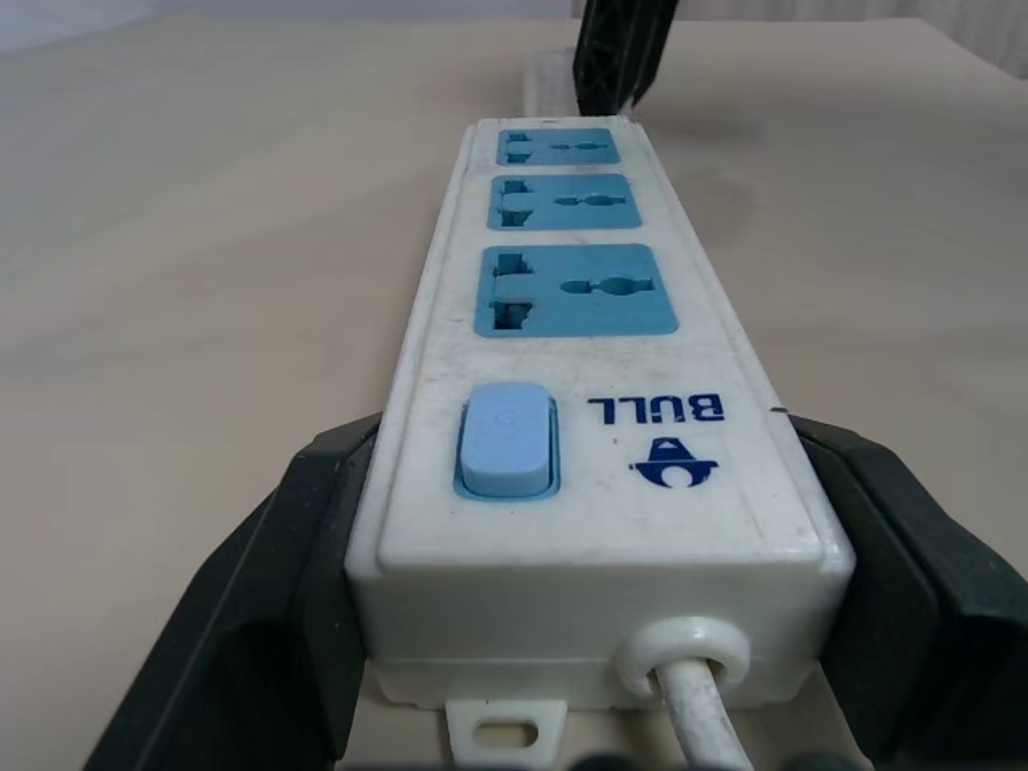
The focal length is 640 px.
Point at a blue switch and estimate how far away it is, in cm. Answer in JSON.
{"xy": [506, 445], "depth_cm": 7.5}
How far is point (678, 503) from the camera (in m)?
0.072
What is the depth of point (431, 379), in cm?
9.1
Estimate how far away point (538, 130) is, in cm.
18.8
